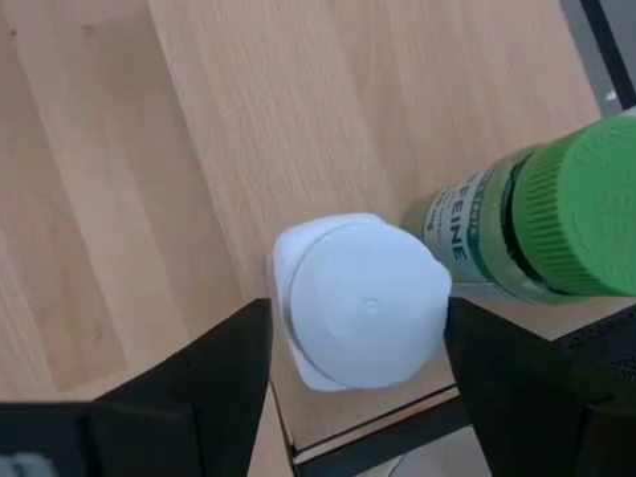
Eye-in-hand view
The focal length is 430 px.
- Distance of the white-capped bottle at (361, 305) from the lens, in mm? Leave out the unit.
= 100
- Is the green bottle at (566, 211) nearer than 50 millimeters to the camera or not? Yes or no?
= No.
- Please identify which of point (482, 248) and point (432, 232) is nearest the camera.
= point (482, 248)
